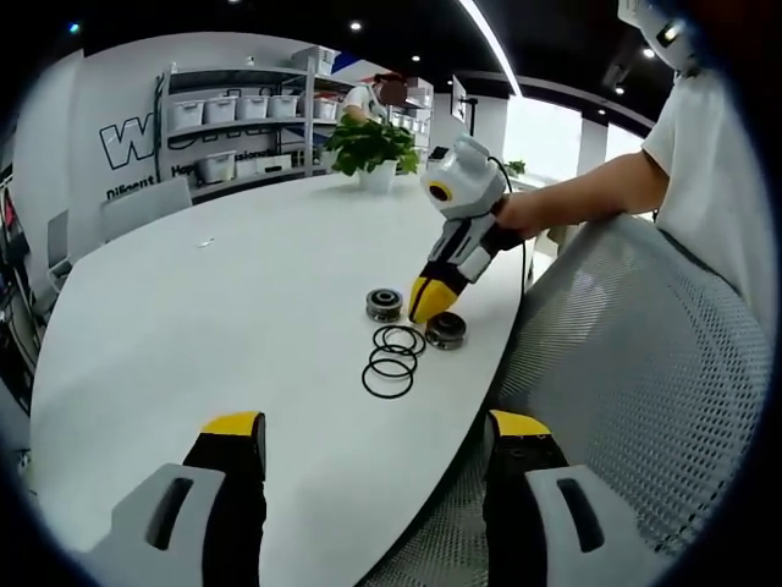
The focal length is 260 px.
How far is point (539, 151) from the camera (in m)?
3.968
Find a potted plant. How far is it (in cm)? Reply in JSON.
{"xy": [368, 148], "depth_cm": 80.4}
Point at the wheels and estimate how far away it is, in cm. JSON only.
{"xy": [385, 305], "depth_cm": 27.9}
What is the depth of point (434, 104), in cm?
464.3
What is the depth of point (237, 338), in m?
0.243
